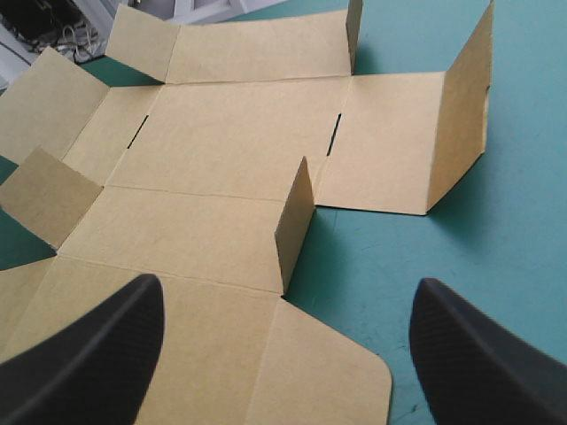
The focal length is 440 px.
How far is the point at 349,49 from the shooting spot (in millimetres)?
495

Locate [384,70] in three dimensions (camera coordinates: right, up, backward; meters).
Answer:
(0.117, 0.139, -0.502)

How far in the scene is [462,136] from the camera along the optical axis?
351 millimetres

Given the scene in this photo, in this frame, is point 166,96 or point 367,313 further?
point 166,96

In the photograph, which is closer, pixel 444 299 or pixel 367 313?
pixel 444 299

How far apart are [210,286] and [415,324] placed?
1.029 feet

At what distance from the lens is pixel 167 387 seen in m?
0.366

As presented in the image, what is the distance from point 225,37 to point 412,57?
0.262 metres

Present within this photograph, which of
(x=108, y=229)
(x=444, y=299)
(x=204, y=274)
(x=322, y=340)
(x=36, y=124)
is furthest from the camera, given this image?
(x=36, y=124)

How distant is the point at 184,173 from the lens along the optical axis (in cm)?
50.8

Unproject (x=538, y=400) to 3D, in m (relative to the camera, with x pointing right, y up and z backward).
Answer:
(0.039, -0.032, -0.066)

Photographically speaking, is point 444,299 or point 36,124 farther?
point 36,124

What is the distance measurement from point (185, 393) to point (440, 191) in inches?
10.43

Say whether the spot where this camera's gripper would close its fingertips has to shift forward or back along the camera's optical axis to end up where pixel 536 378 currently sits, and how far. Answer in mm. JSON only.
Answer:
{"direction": "back", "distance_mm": 49}

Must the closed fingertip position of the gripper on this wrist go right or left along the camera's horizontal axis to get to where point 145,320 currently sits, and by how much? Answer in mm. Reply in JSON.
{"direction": "left", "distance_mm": 35}

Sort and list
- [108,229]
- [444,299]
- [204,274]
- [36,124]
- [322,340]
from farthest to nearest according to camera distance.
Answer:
[36,124]
[108,229]
[204,274]
[322,340]
[444,299]

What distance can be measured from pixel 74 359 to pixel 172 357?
329 millimetres

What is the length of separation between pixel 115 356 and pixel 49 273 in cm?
44.9

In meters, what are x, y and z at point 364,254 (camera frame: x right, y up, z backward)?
(0.071, -0.054, -0.379)

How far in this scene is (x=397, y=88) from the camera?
47.9cm

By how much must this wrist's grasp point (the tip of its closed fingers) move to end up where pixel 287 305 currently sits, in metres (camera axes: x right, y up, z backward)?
(0.003, -0.064, -0.251)

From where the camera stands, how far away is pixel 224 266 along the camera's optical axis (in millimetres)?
417

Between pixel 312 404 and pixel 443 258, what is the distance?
152 mm

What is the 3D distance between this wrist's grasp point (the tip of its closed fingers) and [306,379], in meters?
0.241

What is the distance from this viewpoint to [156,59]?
2.051ft

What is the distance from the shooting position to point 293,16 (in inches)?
24.86

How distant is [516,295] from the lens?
0.323 metres
